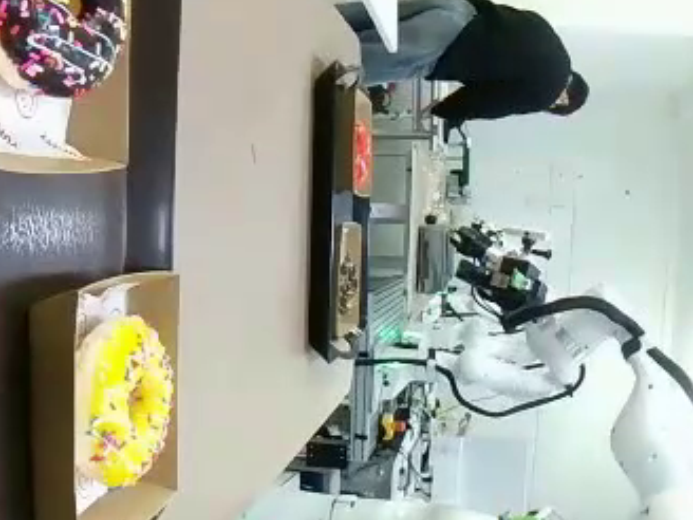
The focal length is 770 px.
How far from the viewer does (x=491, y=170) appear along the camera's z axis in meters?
4.71

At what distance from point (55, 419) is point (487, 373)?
7.987 feet

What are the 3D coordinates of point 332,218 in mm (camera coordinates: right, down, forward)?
(-17, -51, 948)

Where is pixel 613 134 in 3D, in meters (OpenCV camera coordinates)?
(1.649, -0.784, 4.501)

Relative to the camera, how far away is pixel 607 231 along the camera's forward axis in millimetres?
4570

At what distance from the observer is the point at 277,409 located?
82.2 centimetres

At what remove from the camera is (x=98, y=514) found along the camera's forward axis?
39.6 centimetres

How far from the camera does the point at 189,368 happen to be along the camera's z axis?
0.57 meters

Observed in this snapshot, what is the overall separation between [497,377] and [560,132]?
2403 mm

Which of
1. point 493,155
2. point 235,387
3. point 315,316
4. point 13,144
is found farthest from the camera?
point 493,155

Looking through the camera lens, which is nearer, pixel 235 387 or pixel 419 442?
pixel 235 387

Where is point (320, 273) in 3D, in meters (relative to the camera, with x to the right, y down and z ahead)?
(-0.033, 0.017, 0.947)

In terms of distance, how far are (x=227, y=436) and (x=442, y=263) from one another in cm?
214.7

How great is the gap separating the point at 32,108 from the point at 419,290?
2347mm

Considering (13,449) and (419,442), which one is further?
(419,442)

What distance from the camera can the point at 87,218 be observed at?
407 millimetres

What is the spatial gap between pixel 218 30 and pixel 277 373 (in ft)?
1.24

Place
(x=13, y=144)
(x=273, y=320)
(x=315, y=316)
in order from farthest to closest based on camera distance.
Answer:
(x=315, y=316) → (x=273, y=320) → (x=13, y=144)

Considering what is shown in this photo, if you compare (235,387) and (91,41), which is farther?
(235,387)

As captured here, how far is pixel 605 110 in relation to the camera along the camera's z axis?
4.50m

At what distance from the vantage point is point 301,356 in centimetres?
91.2

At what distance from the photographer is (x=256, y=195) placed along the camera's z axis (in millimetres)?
722

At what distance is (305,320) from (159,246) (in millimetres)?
474
